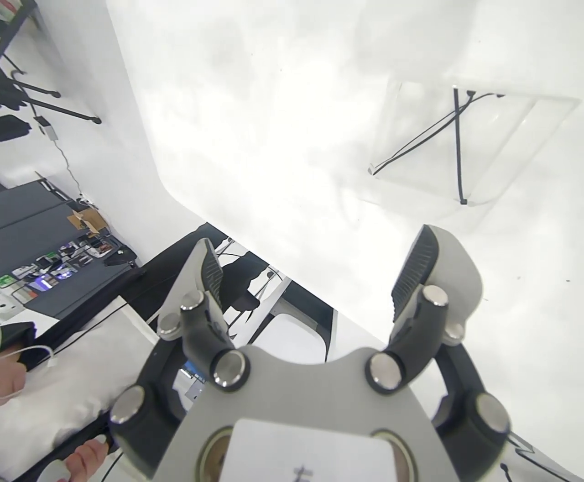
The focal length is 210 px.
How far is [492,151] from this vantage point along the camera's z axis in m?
0.153

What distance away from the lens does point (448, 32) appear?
0.129m

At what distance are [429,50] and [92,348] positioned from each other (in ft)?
2.938

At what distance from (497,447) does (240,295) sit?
961mm

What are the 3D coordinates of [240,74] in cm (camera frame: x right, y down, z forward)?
(-7.1, -15.3, 20.6)

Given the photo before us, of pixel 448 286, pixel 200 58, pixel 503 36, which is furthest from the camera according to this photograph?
pixel 200 58

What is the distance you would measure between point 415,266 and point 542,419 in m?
0.484

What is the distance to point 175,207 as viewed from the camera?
1936 millimetres

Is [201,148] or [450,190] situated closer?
[450,190]

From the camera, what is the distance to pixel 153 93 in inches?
10.80

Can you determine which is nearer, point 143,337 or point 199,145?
point 199,145

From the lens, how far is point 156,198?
2.006 metres

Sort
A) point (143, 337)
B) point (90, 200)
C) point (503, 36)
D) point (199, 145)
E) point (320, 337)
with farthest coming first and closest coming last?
point (90, 200), point (143, 337), point (320, 337), point (199, 145), point (503, 36)

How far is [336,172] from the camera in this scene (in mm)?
222

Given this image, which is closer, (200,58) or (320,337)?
(200,58)

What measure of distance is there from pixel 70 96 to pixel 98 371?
7.382ft

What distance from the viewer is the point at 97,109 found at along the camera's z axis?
155.9cm

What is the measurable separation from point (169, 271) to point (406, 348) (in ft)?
2.723

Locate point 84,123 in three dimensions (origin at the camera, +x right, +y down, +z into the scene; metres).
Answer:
(-1.968, -0.886, 1.773)

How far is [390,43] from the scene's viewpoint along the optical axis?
5.65 inches

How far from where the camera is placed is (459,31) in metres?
0.126

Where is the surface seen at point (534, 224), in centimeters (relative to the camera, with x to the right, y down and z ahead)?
(18.5, -0.1, 16.8)
